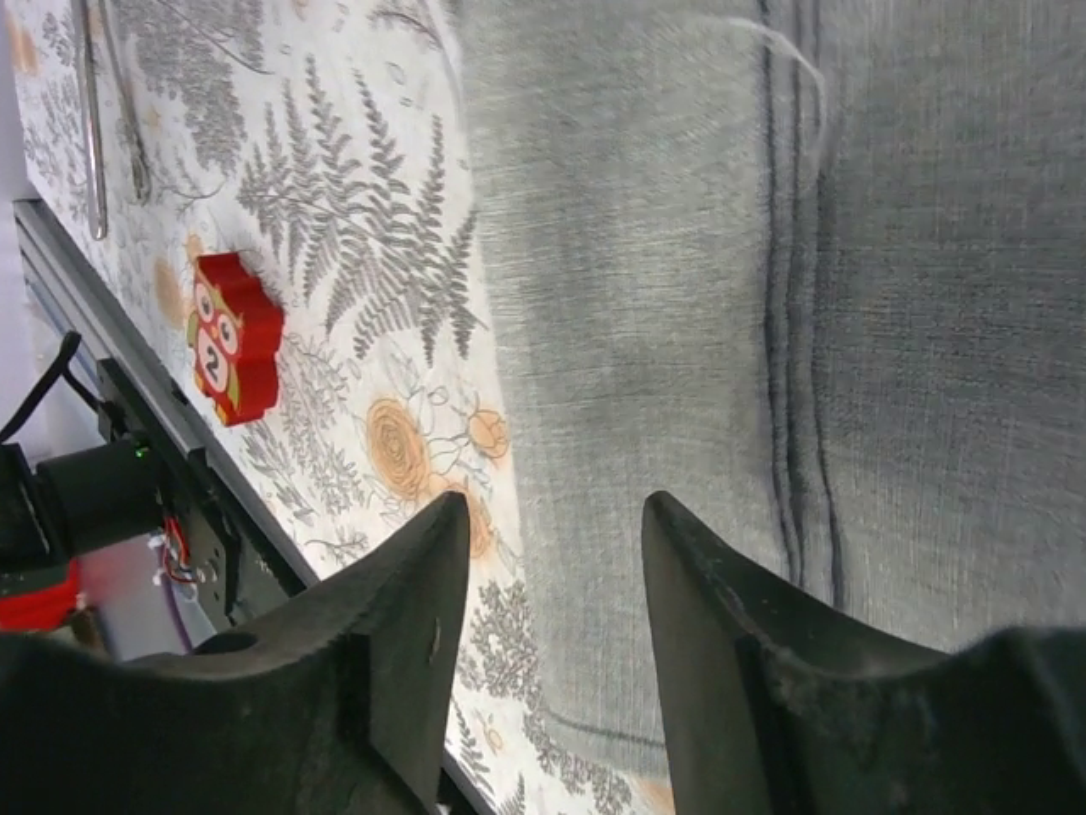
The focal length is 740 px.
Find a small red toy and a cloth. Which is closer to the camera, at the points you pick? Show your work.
Small red toy: pixel (235, 323), depth ≈ 30.5 cm
Cloth: pixel (613, 102), depth ≈ 16.5 cm
Comparison: 16.5 < 30.5
Closer: cloth
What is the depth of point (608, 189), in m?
0.173
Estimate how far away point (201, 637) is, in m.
0.514
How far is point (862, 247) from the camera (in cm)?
13.9
